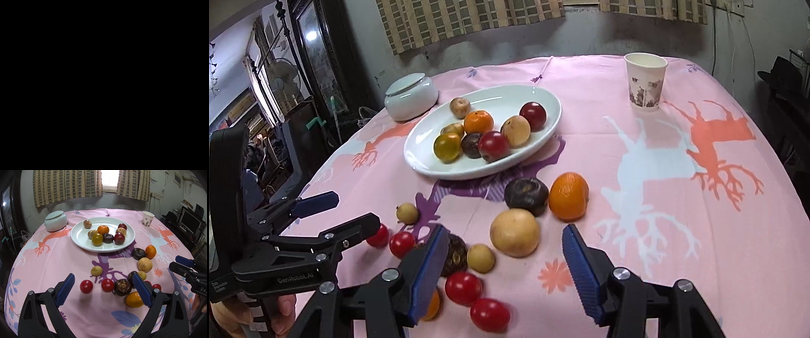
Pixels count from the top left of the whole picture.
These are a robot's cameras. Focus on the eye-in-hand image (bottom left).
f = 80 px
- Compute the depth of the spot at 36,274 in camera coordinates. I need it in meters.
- 0.178 meters
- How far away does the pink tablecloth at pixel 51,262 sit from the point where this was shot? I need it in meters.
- 0.215 meters
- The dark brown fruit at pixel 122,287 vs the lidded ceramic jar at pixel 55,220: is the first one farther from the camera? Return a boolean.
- False
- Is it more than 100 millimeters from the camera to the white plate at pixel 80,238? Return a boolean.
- True
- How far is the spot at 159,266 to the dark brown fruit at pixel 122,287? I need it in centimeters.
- 16.0 centimeters
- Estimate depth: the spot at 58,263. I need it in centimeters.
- 21.8 centimeters
